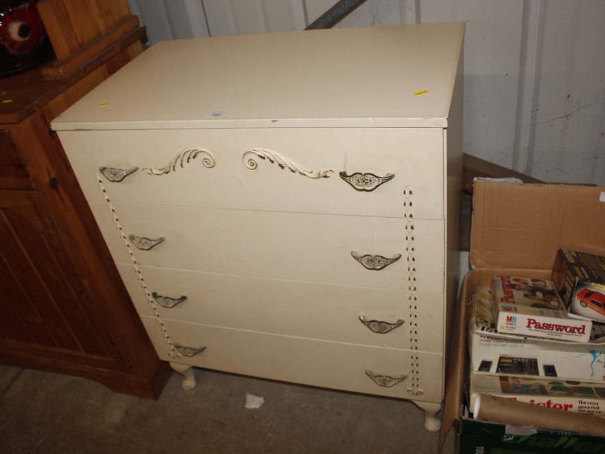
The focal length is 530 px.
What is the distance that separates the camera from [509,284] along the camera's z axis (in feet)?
4.64

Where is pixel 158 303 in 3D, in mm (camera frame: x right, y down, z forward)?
(-379, 200, 1386)

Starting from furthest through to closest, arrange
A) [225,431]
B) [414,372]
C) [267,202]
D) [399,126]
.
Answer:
1. [225,431]
2. [414,372]
3. [267,202]
4. [399,126]

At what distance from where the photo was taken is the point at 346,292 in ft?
3.83

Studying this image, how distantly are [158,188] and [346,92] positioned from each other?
0.44m

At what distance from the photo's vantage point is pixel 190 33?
1631 mm

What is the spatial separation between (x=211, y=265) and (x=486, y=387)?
2.30ft

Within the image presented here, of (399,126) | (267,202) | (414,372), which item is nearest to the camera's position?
(399,126)

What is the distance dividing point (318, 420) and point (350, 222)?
2.33 ft

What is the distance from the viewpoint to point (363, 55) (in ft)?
3.83

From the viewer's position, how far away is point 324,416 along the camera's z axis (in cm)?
150

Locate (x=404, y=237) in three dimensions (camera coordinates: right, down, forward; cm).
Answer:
(20, 2, 103)

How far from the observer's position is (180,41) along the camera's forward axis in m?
1.46

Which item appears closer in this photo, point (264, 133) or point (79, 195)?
point (264, 133)

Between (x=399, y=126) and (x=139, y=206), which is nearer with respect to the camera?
(x=399, y=126)

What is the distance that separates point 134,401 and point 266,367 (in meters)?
0.49

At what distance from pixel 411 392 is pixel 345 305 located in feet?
1.03

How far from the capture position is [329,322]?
4.07 feet

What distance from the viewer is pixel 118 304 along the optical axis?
1435 millimetres

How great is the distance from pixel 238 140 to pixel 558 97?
0.96 metres

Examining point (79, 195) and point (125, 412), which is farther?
point (125, 412)

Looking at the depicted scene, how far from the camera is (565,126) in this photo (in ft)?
4.90

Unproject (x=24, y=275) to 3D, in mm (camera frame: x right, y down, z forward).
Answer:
(-747, 130, 1415)
